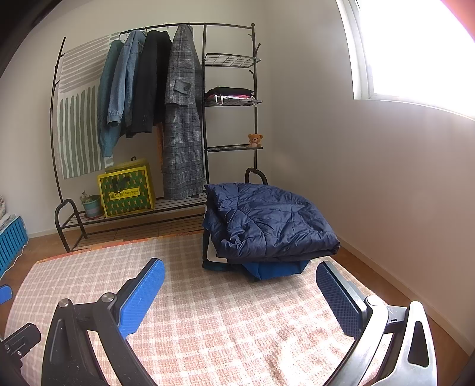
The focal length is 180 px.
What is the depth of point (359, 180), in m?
0.854
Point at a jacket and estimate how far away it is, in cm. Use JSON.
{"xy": [267, 223], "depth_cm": 40.2}
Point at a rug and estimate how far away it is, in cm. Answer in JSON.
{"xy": [226, 321], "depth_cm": 31.2}
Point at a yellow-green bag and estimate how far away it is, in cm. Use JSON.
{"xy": [128, 193], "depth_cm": 91.8}
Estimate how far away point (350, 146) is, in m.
0.876
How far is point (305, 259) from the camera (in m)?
0.391
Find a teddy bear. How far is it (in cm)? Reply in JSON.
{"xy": [255, 139], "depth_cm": 114.6}
